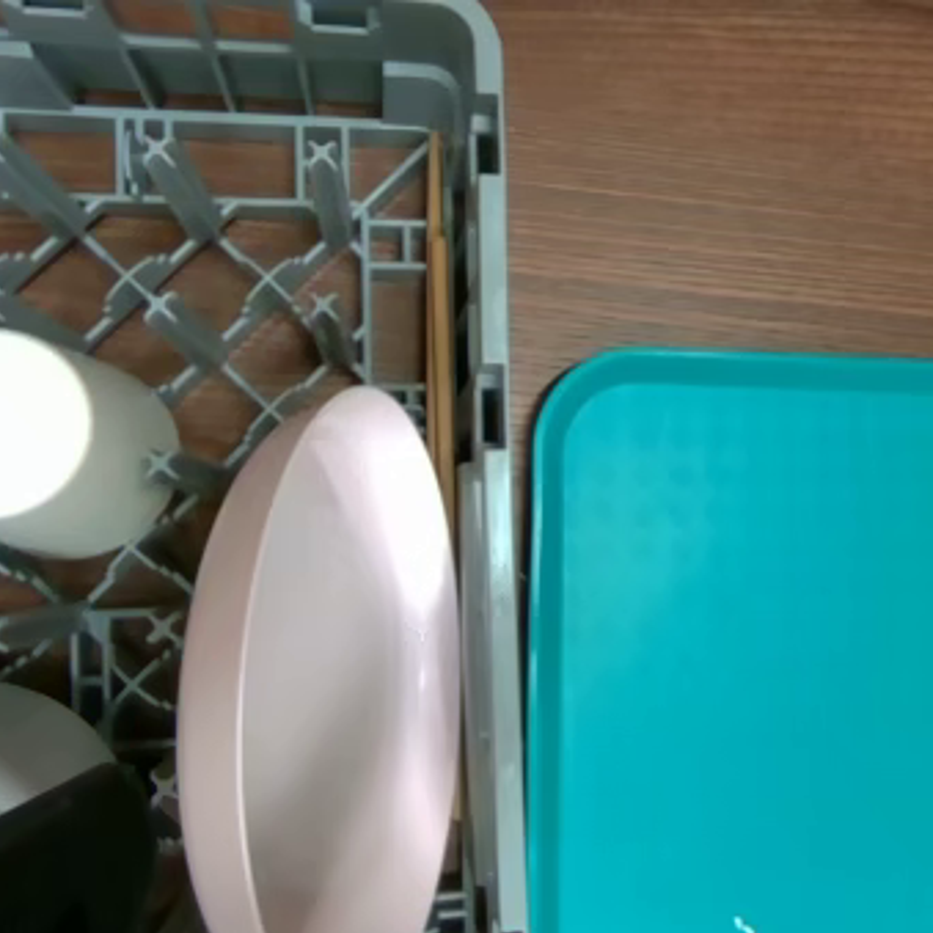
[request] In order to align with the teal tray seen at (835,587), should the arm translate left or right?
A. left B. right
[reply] B. right
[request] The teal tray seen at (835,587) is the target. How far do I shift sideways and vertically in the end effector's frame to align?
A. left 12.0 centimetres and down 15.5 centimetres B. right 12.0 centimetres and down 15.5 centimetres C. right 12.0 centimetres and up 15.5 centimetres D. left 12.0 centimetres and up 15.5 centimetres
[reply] B. right 12.0 centimetres and down 15.5 centimetres
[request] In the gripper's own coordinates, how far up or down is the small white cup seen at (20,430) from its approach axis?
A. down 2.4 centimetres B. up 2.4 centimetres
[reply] A. down 2.4 centimetres
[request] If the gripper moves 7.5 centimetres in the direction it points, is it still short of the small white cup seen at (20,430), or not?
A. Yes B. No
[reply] A. Yes
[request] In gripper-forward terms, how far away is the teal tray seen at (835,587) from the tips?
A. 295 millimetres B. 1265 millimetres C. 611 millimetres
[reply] A. 295 millimetres
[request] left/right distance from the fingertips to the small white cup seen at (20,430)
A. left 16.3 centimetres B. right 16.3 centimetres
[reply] A. left 16.3 centimetres
